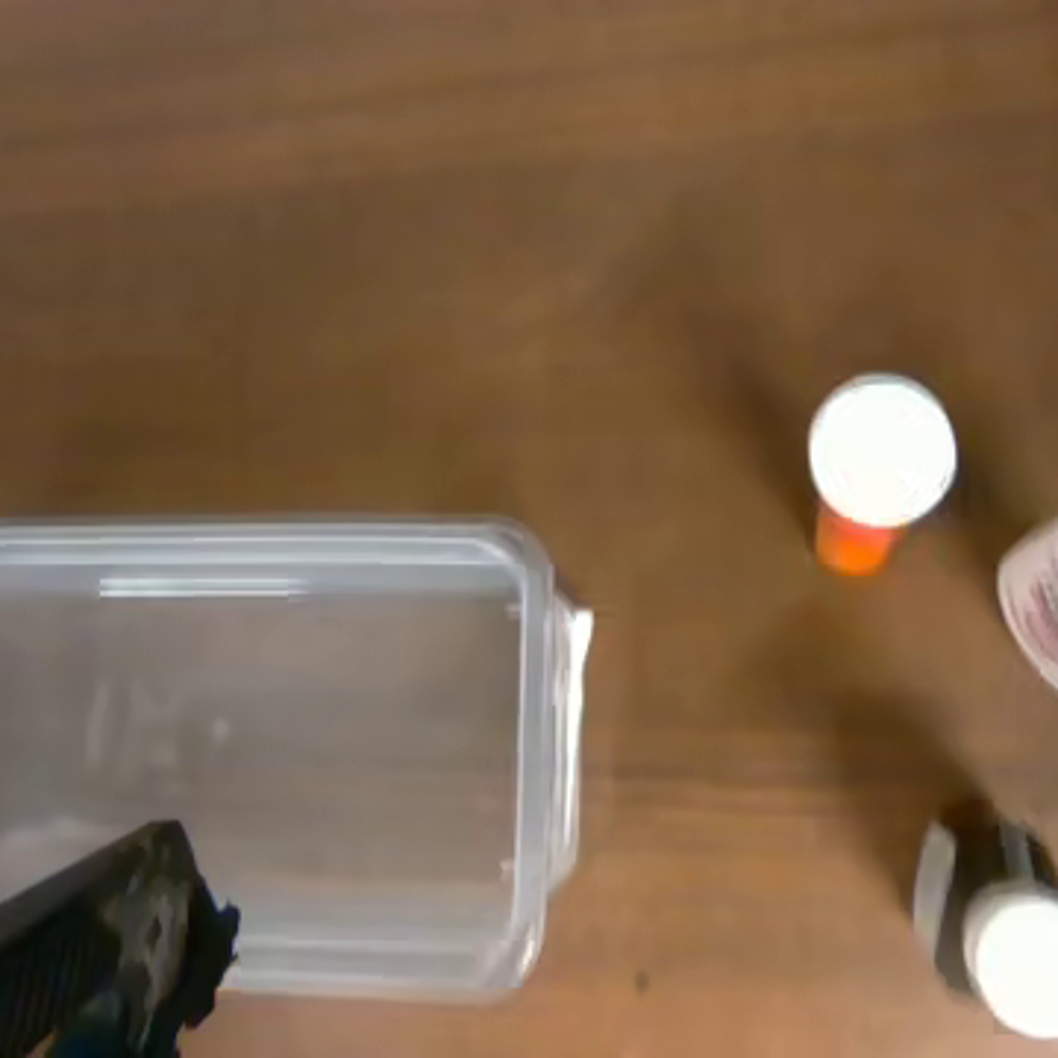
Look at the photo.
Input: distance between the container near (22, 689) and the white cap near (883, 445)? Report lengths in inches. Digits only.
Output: 14.7
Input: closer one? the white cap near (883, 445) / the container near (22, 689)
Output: white cap
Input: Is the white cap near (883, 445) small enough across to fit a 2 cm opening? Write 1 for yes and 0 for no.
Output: 0
